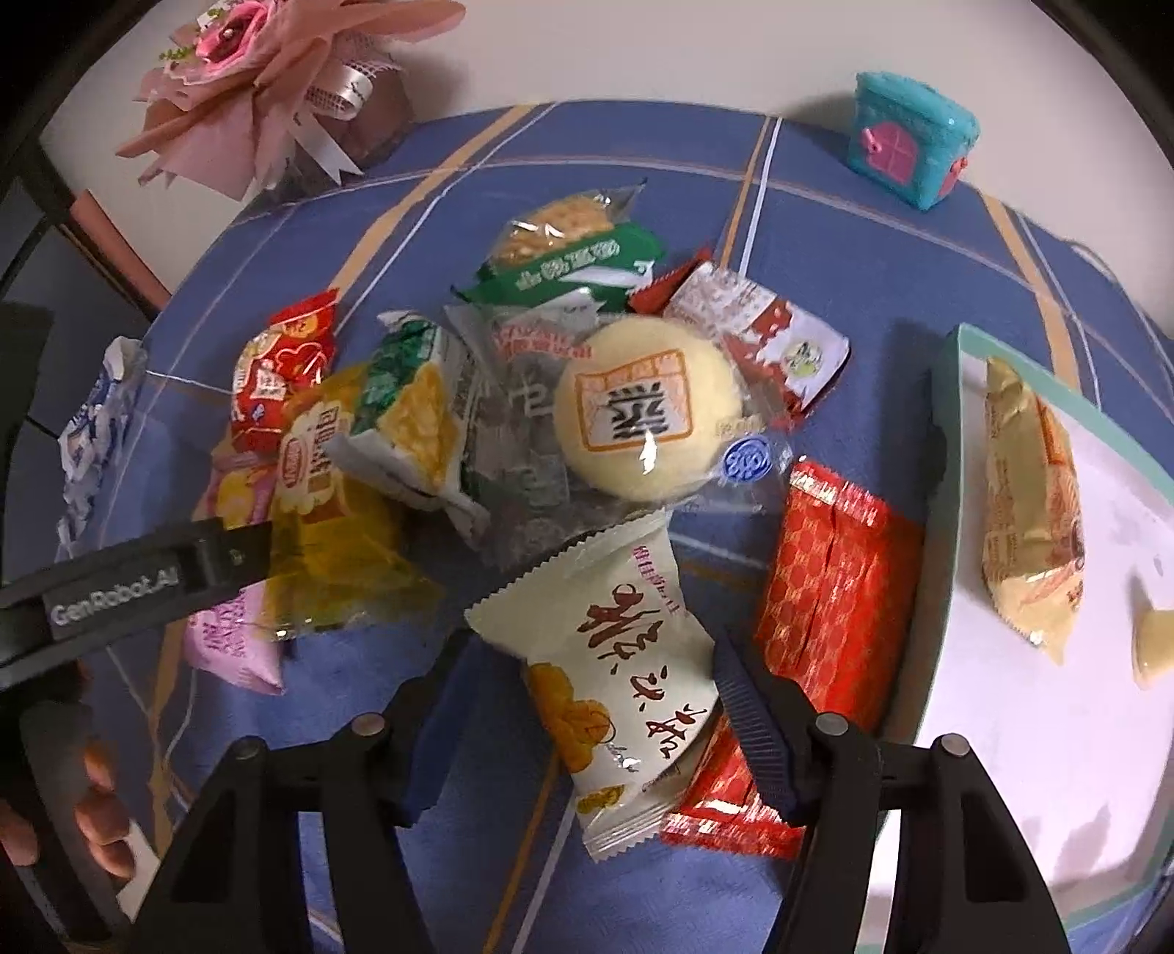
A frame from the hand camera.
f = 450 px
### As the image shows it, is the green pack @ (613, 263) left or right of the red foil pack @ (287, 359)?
Right.

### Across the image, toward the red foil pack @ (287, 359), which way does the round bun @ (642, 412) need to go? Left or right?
Left.

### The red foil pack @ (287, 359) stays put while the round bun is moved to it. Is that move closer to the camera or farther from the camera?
Farther.

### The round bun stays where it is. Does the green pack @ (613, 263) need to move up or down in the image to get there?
Down.

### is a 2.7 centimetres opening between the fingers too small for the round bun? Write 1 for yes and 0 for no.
1

